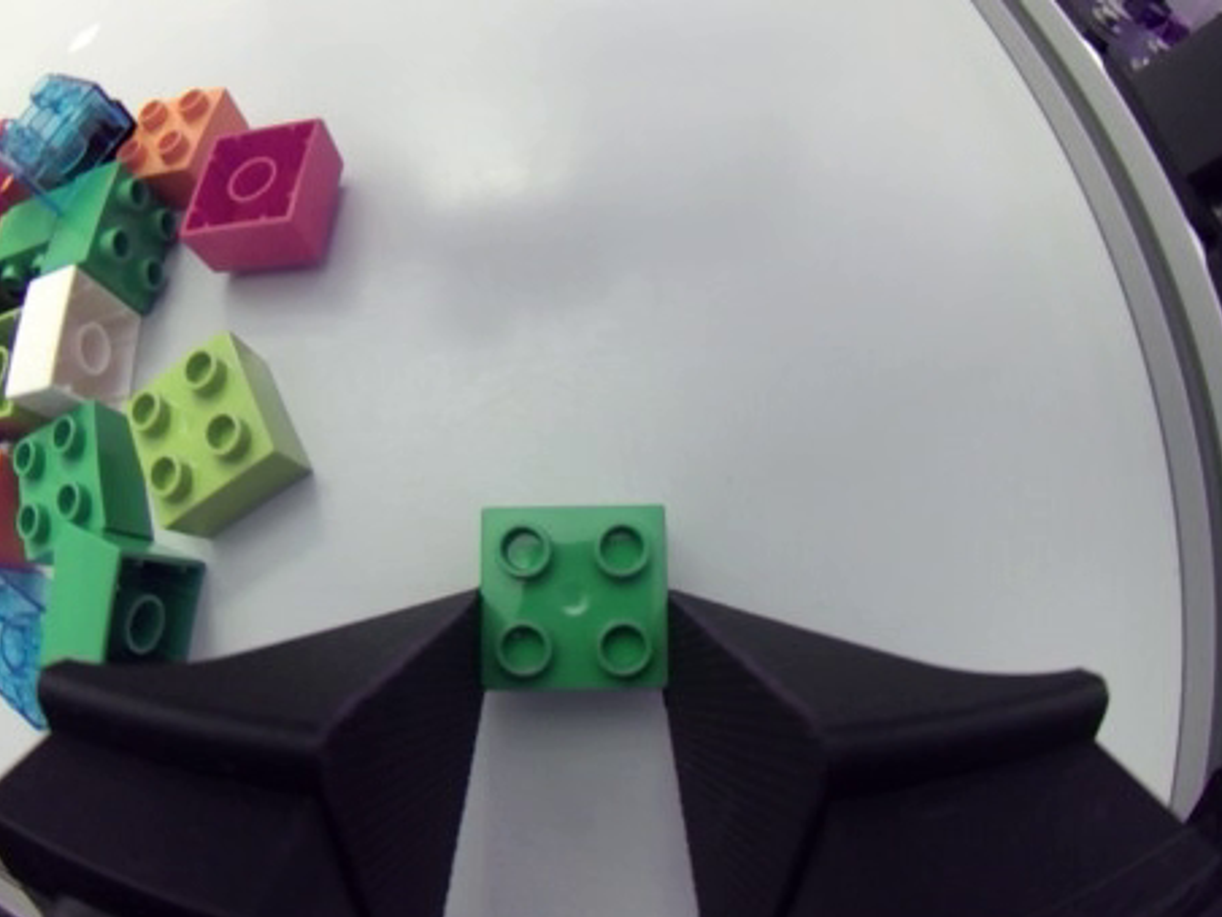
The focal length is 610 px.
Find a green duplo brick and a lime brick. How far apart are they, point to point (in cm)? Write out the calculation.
Green duplo brick: pixel (574, 596), depth ≈ 10.1 cm
Lime brick: pixel (217, 431), depth ≈ 10.8 cm
Gap in the image plane ≈ 7.7 cm
Depth gap = 10.8 - 10.1 = 0.7 cm
Straight-line distance = √(gap in the image plane² + depth gap²) = √(7.7² + 0.7²) = 7.7 cm
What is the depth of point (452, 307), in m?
0.134
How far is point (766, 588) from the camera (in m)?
0.118
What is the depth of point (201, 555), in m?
0.120
